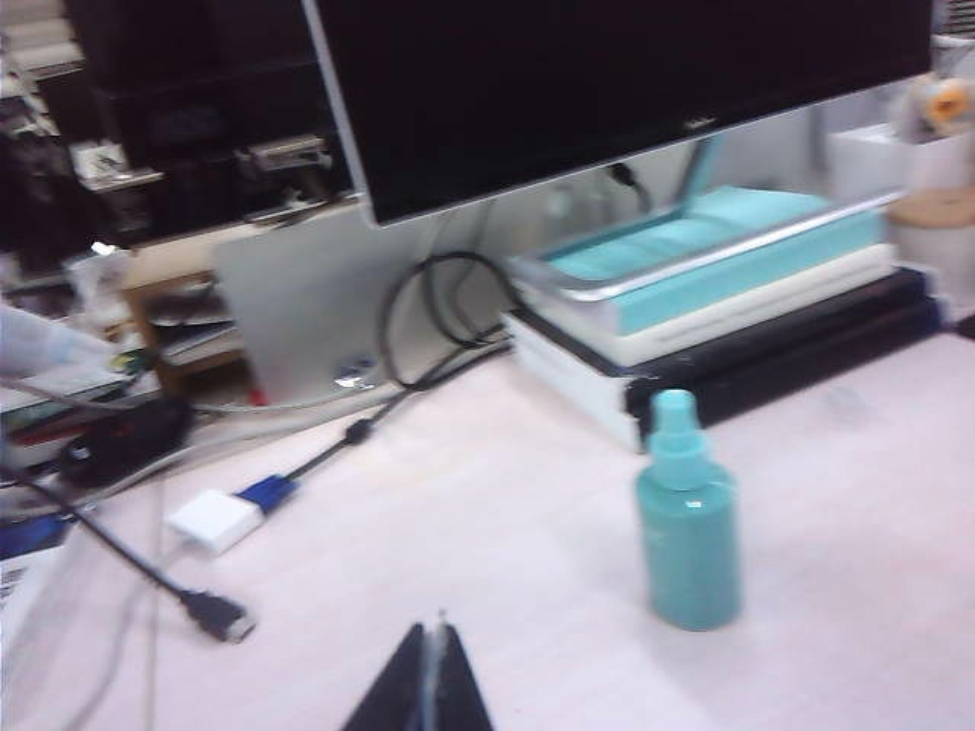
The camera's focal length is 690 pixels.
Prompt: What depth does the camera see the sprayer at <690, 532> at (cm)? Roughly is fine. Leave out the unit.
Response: 31

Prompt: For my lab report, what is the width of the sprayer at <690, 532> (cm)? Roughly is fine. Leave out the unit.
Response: 4

